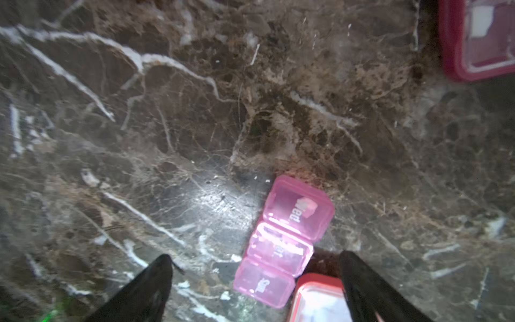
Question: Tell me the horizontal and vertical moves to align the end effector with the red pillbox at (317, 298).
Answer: 0.044 m to the right, 0.056 m down

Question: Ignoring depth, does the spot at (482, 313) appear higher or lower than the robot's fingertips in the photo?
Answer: lower

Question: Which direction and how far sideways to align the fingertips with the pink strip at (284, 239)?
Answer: 0.017 m to the right

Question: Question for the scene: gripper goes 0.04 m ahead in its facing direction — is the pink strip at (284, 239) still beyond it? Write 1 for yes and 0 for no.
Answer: 0

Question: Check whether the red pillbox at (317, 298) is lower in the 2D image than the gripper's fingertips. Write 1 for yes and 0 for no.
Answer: 1

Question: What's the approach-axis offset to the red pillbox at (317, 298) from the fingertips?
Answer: 0.013 m

